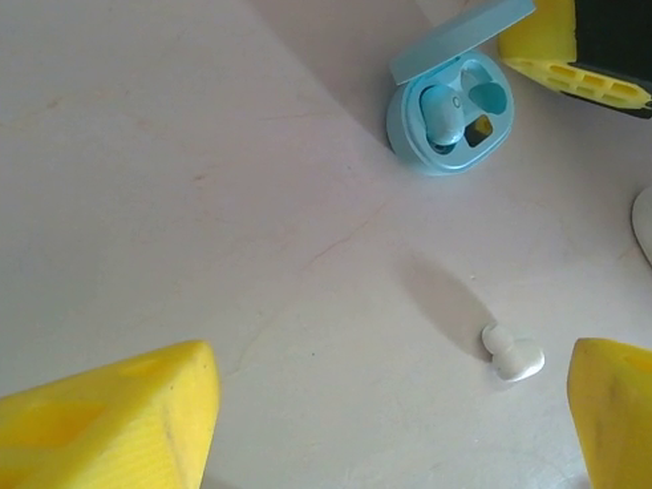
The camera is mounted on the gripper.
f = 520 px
Prompt: With pixel x growing to the right, is the white earbud near (511, 355)'s x-coordinate larger or smaller than the gripper's in the camera image?
Response: Larger

Prompt: Is a small leftward camera yaw a good way to centre the blue case near (450, 113)?
Response: No

